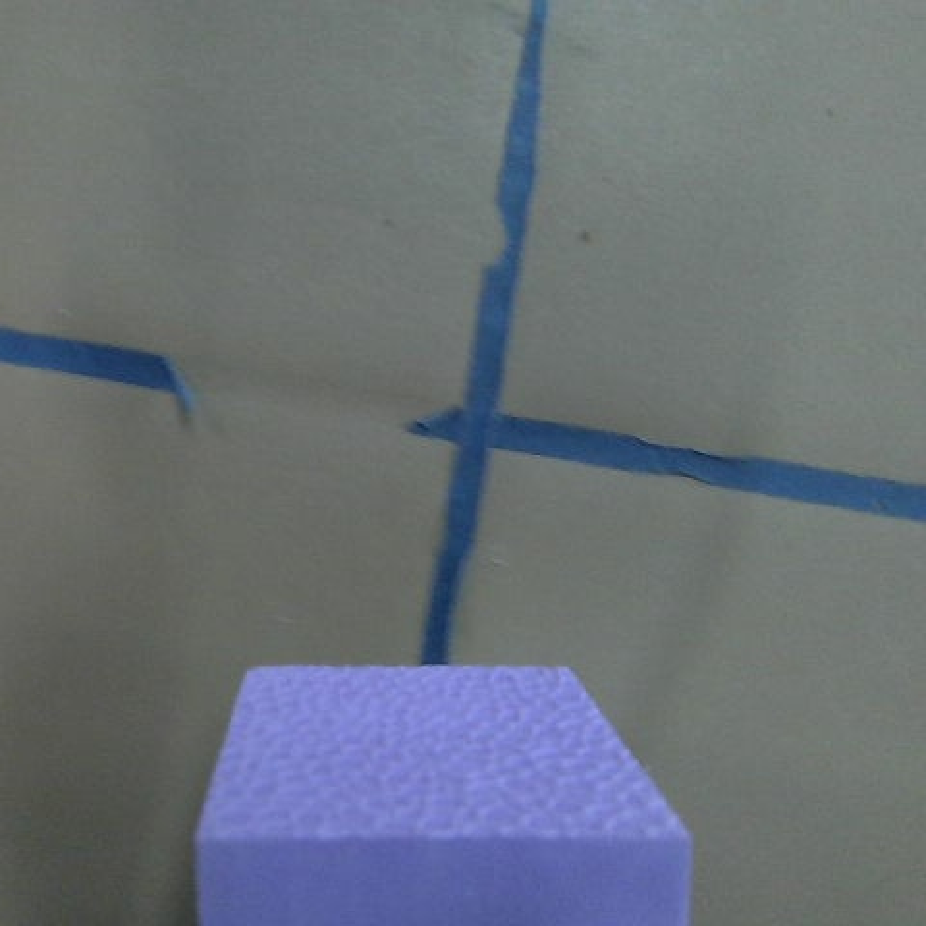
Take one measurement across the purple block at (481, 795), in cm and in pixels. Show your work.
Real size: about 5.4 cm
Edges: (209, 795), (660, 795)
Size in pixels = 660 - 209 = 451 px
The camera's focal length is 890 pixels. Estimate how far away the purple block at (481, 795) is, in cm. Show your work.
Distance from the camera = focal length * real size / size in pixels = 890 * 5.4 / 451 = 10.7 cm
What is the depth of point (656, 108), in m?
0.25
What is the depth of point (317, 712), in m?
0.13
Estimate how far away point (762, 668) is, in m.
0.25
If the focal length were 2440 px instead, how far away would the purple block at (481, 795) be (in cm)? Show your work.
Distance from the camera = focal length * real size / size in pixels = 2440 * 5.4 / 451 = 29.2 cm
